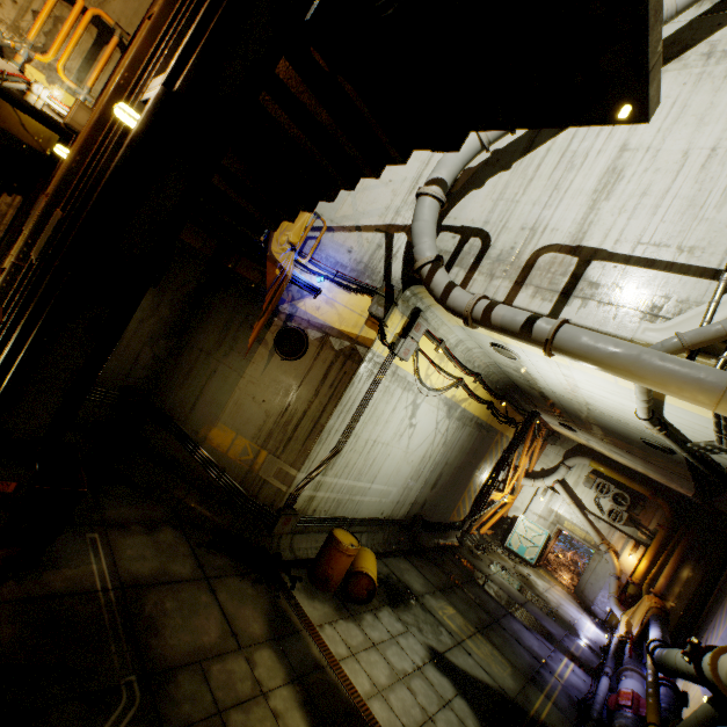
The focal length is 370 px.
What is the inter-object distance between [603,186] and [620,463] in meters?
18.2

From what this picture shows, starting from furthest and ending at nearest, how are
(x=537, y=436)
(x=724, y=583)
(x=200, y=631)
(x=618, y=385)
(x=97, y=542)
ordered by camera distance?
(x=537, y=436) → (x=724, y=583) → (x=618, y=385) → (x=97, y=542) → (x=200, y=631)

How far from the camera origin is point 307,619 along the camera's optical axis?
7415mm

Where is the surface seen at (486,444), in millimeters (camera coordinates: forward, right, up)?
(15603, 5151, -3386)

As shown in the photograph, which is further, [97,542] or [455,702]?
[455,702]

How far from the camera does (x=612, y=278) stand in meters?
5.94

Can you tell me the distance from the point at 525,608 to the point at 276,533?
36.7 ft

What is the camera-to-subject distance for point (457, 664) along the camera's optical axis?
867 centimetres

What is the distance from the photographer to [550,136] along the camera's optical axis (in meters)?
7.52

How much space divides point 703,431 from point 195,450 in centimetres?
1083

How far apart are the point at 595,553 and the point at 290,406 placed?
19.5m

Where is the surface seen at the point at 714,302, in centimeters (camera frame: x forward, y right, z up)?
(497, 471, 83)

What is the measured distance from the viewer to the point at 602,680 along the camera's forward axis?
37.0 ft

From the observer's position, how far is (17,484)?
2.78 m

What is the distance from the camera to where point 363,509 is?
11.1 metres

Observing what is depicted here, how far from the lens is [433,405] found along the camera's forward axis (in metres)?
11.5

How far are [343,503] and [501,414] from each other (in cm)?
832

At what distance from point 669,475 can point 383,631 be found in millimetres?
13563

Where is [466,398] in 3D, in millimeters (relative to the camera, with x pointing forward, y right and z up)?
(12775, 3545, -1181)

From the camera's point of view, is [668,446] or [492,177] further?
[668,446]

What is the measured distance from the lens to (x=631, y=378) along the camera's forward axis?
5.00 metres

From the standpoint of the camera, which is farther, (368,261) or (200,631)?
(368,261)

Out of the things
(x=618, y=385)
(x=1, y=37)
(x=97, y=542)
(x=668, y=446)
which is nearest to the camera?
(x=1, y=37)
